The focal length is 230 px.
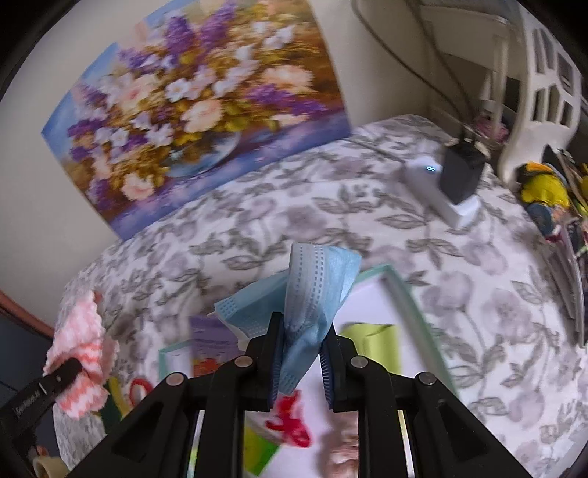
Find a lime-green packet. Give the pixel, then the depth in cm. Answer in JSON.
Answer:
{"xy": [379, 342], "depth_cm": 19.2}

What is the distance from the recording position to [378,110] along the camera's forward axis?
1.320ft

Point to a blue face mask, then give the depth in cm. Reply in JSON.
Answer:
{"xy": [312, 291], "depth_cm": 9.4}

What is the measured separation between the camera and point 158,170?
36.0 cm

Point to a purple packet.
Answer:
[213,338]

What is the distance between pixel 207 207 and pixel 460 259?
1.353ft

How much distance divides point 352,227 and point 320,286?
0.663 feet

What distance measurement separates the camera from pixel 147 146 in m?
0.317

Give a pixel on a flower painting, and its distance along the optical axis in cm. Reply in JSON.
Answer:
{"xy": [199, 99], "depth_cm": 28.6}

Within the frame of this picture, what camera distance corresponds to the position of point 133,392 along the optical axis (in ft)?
0.748

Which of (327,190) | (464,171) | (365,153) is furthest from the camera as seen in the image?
(365,153)

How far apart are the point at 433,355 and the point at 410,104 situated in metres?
0.530

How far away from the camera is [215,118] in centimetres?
31.9

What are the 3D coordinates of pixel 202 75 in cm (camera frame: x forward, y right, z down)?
(25.5, -15.7, -30.1)

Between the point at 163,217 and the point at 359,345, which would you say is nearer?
the point at 359,345

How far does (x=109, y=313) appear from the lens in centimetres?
34.3

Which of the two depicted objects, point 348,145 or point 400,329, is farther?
point 348,145

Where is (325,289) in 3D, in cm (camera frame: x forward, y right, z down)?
(9.4, 1.2, 1.3)

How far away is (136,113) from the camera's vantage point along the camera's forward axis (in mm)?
264

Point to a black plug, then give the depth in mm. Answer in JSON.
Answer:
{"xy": [448, 180], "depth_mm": 209}

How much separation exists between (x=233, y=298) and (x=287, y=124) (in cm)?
34.7

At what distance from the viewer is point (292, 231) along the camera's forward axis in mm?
302
